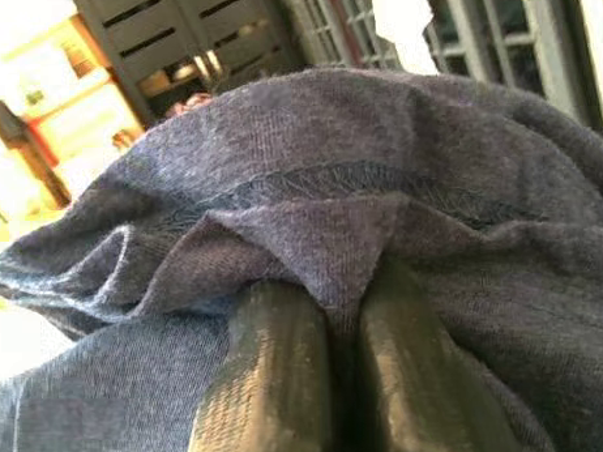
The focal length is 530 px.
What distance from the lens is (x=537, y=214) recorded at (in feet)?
0.34

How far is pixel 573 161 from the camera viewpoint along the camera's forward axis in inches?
4.64

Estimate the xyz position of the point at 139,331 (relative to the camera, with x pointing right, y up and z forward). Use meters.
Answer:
(-0.030, -0.020, 0.097)

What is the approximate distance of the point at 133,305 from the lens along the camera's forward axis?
0.303 feet

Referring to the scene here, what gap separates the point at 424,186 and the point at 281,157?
3.1 cm

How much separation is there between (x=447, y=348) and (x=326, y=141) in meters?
0.04

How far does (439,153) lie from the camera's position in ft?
0.33

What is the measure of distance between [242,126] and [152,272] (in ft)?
0.10

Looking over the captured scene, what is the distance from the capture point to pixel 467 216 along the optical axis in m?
0.10

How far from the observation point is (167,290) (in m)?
0.09

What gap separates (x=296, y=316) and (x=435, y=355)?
18 millimetres

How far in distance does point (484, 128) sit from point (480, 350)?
43 millimetres

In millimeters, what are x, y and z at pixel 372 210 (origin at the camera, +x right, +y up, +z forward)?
(10, 2, 78)

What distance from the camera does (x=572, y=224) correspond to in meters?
0.10

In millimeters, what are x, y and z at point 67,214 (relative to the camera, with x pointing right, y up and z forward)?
(-44, 2, 99)

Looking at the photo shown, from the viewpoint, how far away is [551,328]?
3.40 inches

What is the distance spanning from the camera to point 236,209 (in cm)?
8.2

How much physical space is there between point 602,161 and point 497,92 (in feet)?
0.09

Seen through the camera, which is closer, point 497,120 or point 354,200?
point 354,200
